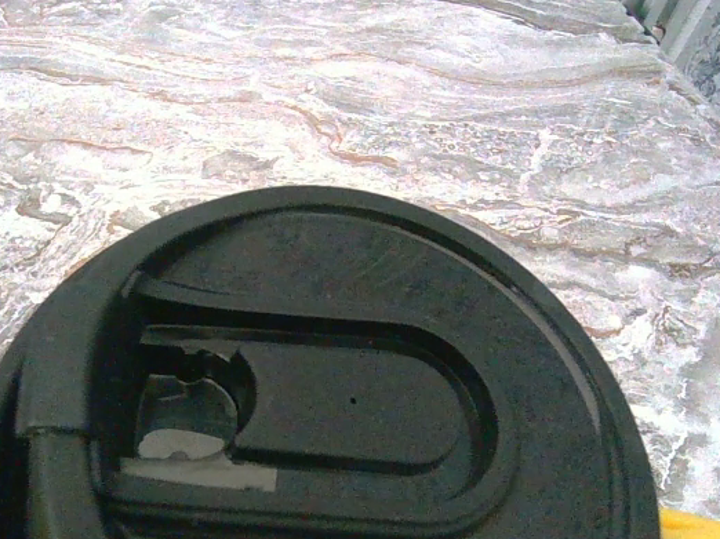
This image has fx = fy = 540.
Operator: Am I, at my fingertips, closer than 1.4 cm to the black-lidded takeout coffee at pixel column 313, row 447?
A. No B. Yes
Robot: A
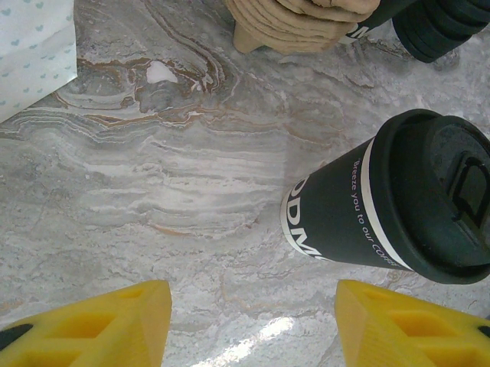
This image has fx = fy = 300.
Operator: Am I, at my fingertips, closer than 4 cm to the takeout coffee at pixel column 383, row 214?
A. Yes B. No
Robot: B
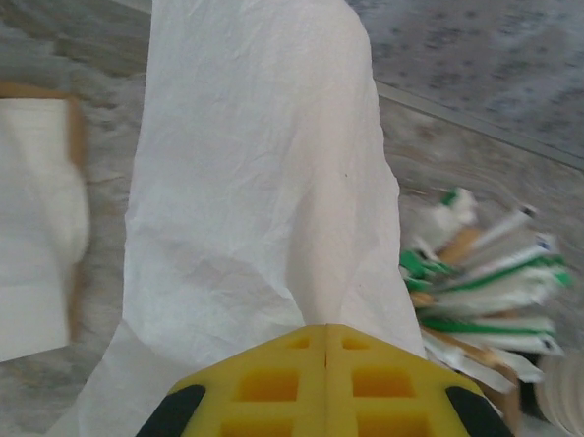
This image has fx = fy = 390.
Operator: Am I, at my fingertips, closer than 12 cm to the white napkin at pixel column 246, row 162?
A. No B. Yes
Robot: B
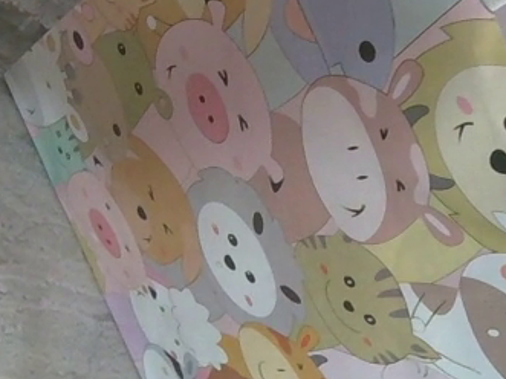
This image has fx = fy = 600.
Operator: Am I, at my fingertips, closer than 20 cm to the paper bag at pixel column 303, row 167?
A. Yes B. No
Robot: A
